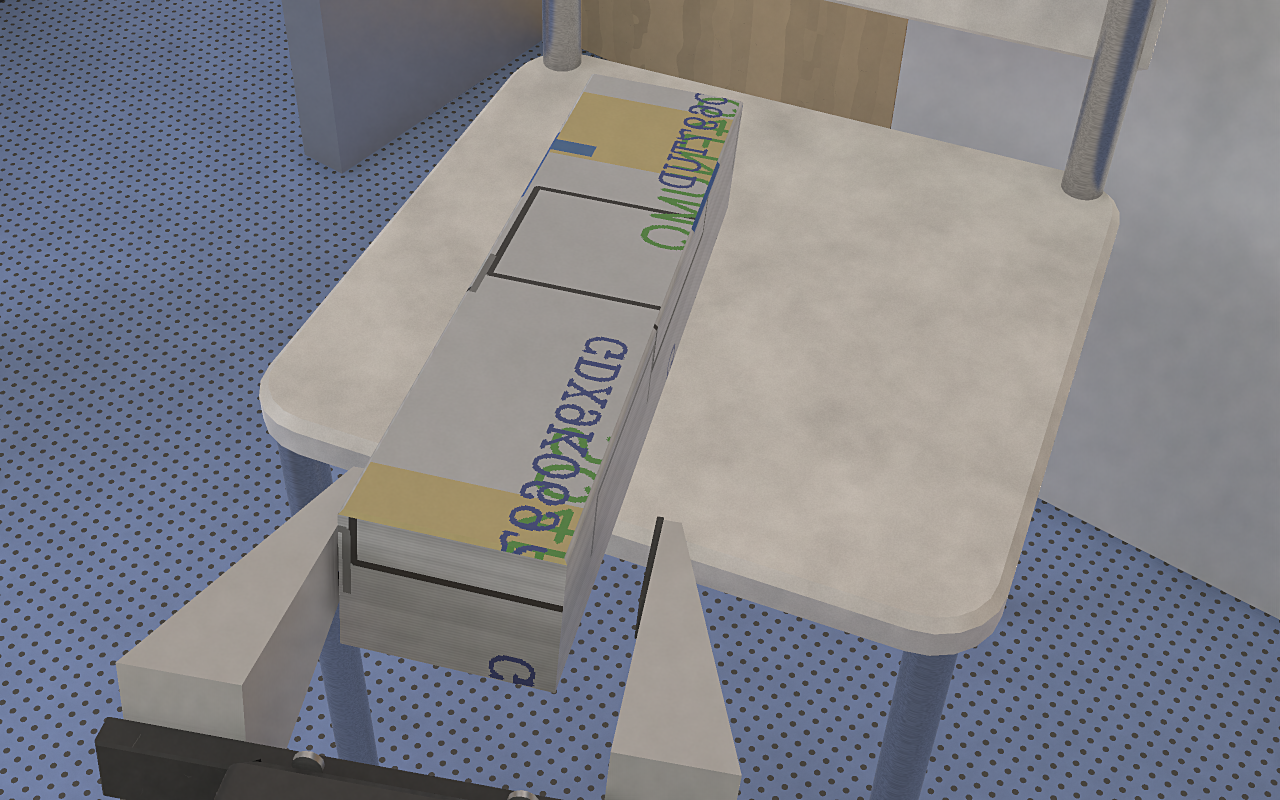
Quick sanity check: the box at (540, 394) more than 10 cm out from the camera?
yes
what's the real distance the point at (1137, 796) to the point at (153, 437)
about 93.6 cm
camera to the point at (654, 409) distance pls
about 37.1 cm
